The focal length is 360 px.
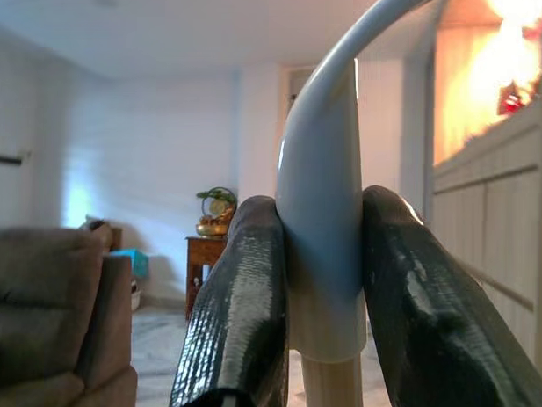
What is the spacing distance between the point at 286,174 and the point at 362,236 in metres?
0.023

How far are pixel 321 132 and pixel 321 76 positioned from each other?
0.011 m

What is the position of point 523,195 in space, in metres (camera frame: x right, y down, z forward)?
(0.625, -0.020, 0.881)

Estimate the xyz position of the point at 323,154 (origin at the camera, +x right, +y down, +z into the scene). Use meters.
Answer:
(0.012, -0.011, 0.078)

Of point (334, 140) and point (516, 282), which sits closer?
point (334, 140)

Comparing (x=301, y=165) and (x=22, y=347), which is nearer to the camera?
(x=301, y=165)

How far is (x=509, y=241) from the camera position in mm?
943

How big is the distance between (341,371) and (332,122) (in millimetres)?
74

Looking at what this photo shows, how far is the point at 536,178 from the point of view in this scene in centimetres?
83.1

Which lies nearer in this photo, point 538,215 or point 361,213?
point 361,213

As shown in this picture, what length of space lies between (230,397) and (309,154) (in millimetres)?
55

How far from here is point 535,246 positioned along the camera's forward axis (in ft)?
2.715

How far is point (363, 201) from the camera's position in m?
0.086

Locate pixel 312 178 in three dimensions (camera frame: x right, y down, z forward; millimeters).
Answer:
(9, -6, 80)

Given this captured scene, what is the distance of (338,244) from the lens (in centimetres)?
8.1

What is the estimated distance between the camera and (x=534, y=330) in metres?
0.828

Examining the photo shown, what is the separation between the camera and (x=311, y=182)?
80mm

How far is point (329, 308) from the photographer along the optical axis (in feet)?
0.295

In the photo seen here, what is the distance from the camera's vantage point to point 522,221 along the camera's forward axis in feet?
2.883
